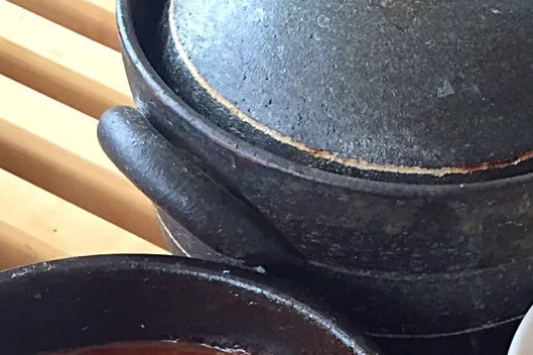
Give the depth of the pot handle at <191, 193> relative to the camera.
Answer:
45.8 cm
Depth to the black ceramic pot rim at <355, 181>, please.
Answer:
45.0 cm
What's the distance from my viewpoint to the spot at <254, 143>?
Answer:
46.5 cm
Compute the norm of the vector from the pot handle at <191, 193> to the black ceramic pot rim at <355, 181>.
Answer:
4.6 cm
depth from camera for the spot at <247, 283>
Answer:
46.5 cm
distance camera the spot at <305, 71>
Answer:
46.3 cm
